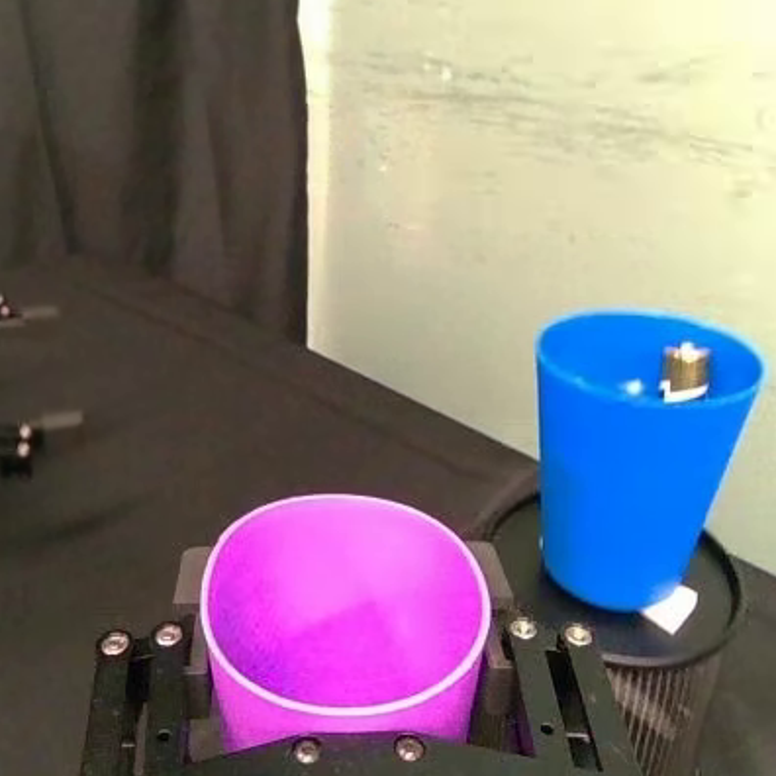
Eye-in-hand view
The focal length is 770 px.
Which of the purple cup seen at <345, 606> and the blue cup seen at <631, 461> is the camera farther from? the blue cup
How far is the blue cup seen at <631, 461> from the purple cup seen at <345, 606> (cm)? about 9.9 cm
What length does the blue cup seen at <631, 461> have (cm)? about 9.3 cm
